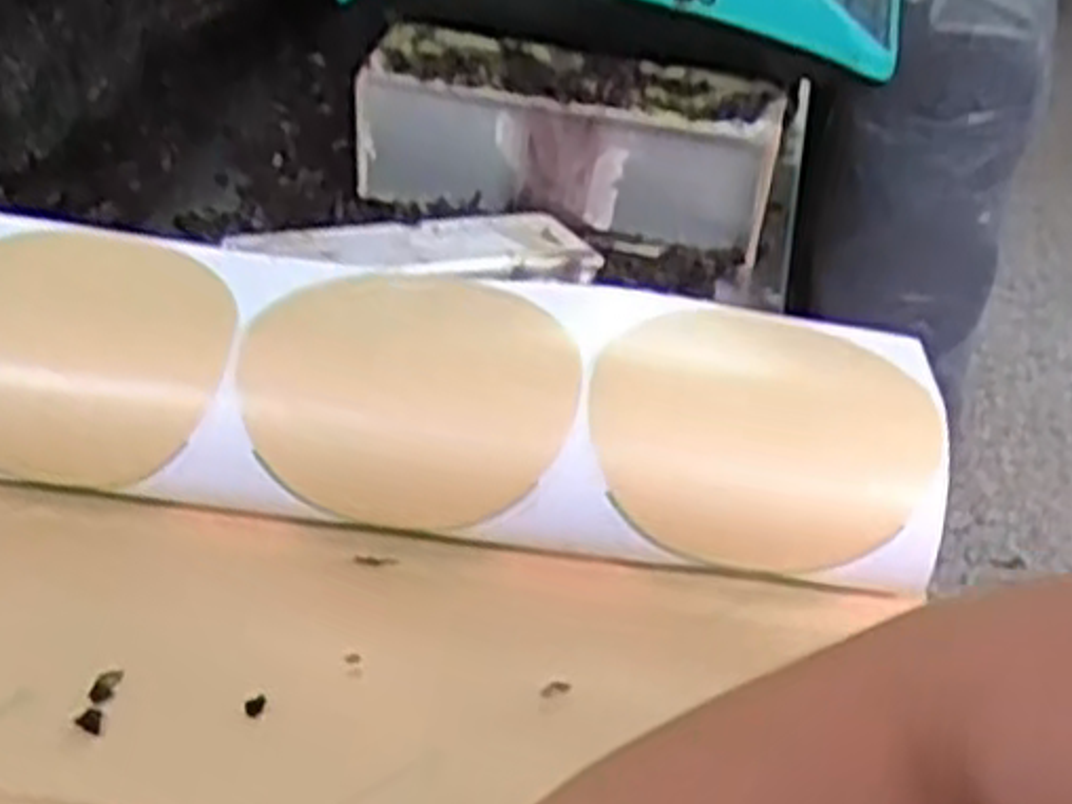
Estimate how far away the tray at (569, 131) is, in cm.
85.2
